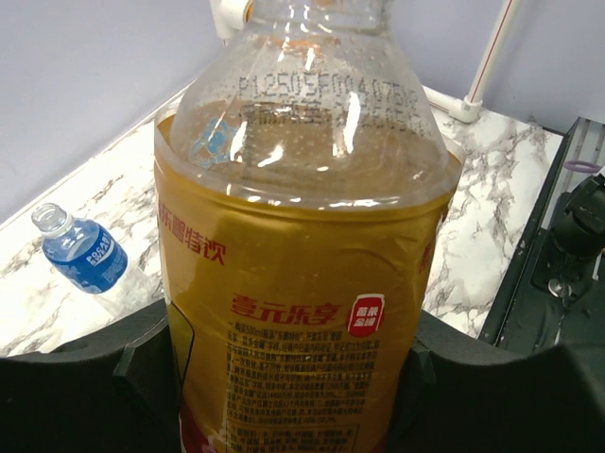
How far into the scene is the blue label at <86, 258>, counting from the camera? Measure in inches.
It's 15.0 inches away.
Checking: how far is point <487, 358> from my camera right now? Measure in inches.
Roughly 2.5 inches.
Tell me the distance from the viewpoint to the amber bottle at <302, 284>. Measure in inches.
About 2.5 inches.
